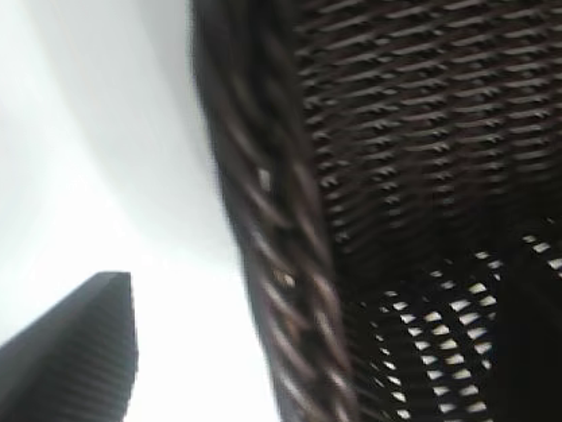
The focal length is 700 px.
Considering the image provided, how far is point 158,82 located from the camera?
0.652ft

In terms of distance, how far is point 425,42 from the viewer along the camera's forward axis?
0.666 feet

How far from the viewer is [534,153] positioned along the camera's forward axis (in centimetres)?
22.8

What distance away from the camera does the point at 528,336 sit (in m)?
0.12

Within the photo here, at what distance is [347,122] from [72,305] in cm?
12.9

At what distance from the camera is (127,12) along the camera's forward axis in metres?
0.19

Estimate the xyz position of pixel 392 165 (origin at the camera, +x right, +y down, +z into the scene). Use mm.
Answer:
(35, -14, 218)

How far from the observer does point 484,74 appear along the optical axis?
0.695 feet

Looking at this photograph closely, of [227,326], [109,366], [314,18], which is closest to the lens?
[109,366]

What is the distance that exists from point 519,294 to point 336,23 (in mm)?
105

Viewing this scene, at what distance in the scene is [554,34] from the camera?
8.31 inches

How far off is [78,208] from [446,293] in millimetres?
124

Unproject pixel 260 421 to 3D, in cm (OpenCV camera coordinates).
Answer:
(-0.7, 7.5, 26.0)

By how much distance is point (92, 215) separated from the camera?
211 mm

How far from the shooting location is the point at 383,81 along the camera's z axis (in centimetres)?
20.5

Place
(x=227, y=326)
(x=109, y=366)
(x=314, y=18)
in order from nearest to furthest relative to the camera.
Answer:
(x=109, y=366), (x=314, y=18), (x=227, y=326)

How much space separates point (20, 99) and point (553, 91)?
16.1 centimetres

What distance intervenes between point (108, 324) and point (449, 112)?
151mm

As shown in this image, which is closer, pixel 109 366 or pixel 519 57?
pixel 109 366

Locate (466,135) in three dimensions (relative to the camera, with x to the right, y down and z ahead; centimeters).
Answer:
(6.0, -2.4, 22.0)

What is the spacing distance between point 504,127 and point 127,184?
120 millimetres

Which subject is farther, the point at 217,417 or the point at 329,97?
the point at 217,417

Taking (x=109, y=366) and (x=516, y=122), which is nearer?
(x=109, y=366)
